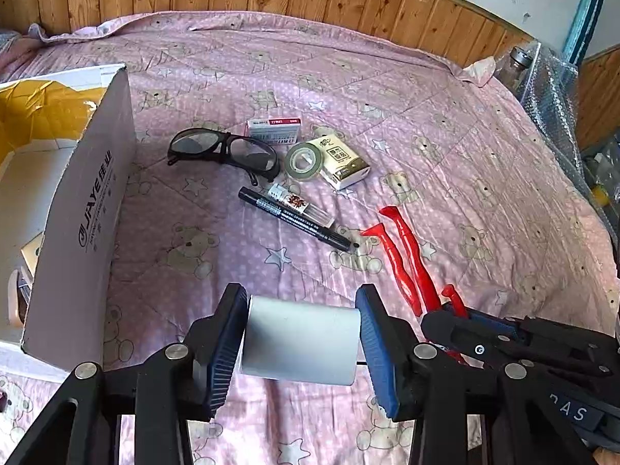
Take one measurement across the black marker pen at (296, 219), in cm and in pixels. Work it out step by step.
Physical size: about 13.7 cm
Opposite edges: (240, 190), (351, 248)
Apparent size = sqrt((351 - 240)^2 + (248 - 190)^2) = 125 px
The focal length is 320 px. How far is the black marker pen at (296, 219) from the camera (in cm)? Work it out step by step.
Depth = focal length * physical size / apparent size = 320 * 13.7 / 125 = 35.1 cm
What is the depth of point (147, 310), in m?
0.249
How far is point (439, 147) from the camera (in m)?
0.501
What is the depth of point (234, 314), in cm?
9.6
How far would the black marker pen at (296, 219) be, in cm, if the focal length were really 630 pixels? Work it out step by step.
Depth = focal length * physical size / apparent size = 630 * 13.7 / 125 = 69.0 cm
